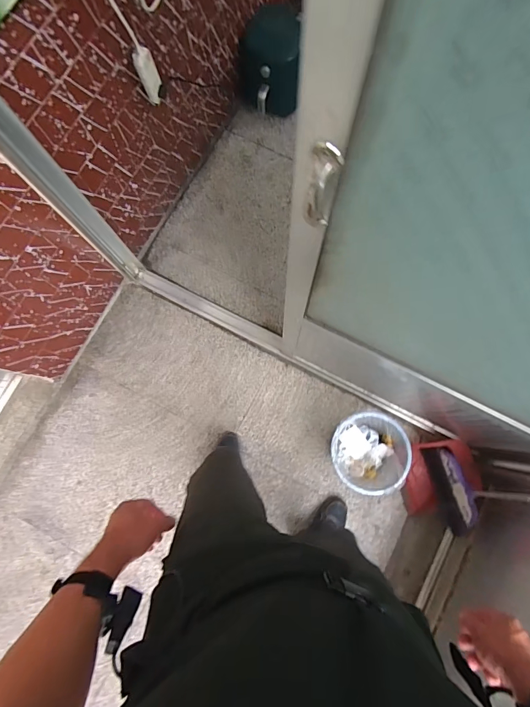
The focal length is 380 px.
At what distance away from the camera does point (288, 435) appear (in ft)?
4.709

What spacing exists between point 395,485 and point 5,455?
1.386 m

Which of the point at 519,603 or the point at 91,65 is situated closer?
the point at 91,65

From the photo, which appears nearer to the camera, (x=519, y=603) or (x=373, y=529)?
(x=519, y=603)

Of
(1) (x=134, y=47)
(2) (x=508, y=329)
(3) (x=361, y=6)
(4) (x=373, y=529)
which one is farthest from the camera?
(4) (x=373, y=529)

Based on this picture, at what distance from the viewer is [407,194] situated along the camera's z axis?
399 millimetres

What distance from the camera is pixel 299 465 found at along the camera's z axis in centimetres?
141.6

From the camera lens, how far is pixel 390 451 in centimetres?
128.4

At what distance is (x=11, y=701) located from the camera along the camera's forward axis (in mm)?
341

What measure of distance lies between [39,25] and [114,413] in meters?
1.144

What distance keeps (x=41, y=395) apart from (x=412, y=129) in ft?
4.994

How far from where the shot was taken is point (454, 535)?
131.6cm

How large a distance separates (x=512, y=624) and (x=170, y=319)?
135.0 cm

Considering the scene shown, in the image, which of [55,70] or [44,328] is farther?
[44,328]

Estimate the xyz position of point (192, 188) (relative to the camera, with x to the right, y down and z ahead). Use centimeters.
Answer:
(-31.7, -72.2, 164.7)

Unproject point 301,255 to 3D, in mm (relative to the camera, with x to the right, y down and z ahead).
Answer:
(58, -157, 606)

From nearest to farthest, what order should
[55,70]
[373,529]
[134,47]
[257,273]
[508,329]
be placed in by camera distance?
[508,329] → [55,70] → [134,47] → [373,529] → [257,273]

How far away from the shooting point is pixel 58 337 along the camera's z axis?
133.7 centimetres

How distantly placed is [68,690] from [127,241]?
4.416ft

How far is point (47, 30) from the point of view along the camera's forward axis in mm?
824

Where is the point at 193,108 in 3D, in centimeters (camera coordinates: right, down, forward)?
(-27.2, -93.5, 143.7)

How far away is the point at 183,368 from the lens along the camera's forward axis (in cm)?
149.1

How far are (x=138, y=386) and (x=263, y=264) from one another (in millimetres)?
710
